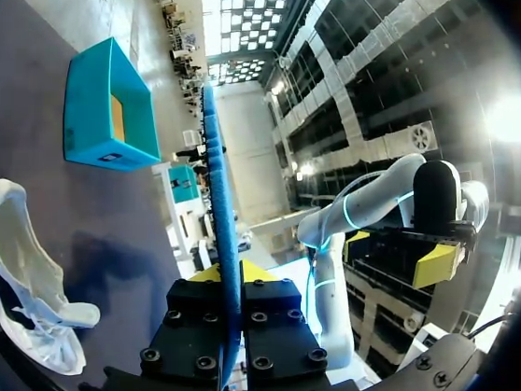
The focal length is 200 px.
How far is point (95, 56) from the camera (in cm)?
31.1
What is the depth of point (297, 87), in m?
8.033
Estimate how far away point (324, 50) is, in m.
5.604
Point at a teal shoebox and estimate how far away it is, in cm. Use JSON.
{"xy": [183, 177], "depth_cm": 152.6}
